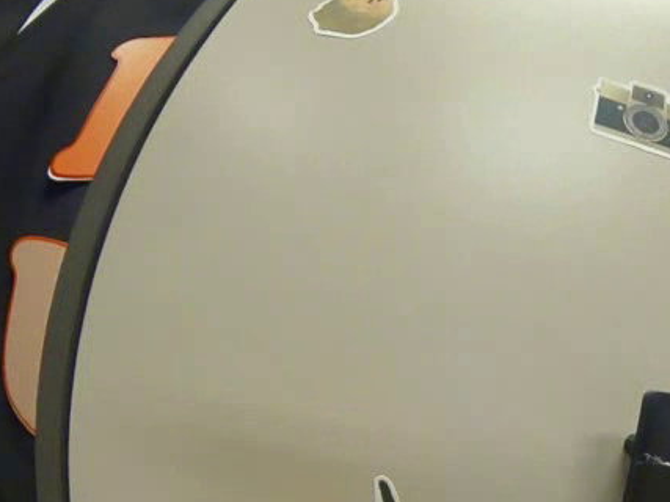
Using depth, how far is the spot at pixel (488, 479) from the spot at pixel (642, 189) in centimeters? 13.5 centimeters.
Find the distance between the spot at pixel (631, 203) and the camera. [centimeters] 16.2 centimeters.
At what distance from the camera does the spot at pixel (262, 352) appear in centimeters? 16.2 centimeters.
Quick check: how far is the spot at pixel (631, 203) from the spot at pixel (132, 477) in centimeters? 21.6 centimeters.
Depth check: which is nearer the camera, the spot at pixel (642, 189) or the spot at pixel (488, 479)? The spot at pixel (488, 479).
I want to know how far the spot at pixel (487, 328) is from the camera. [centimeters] 15.5 centimeters.
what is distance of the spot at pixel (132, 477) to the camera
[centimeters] 15.5 centimeters.
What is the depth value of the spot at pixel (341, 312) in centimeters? 16.3 centimeters.
